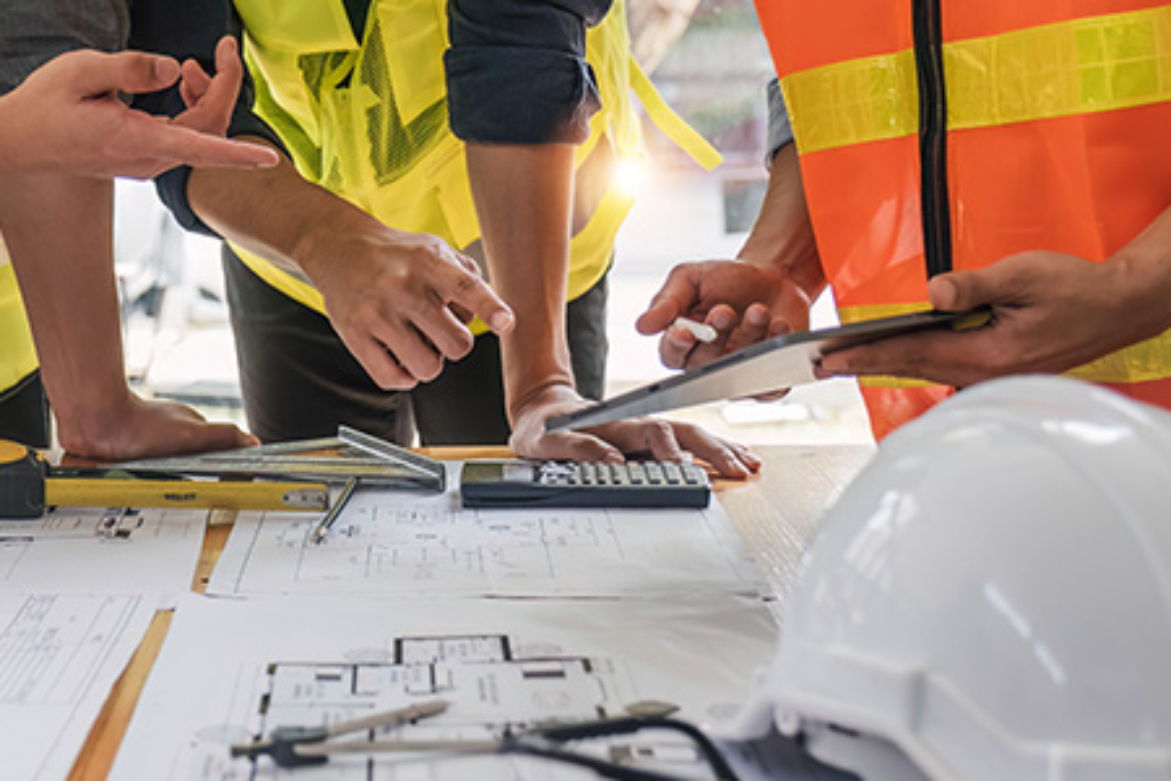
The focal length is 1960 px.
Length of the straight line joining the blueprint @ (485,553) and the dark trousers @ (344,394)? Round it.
2 feet.
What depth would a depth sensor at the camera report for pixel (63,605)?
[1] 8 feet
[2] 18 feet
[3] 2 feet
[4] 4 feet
4
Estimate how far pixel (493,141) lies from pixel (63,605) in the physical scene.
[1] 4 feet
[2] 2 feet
2
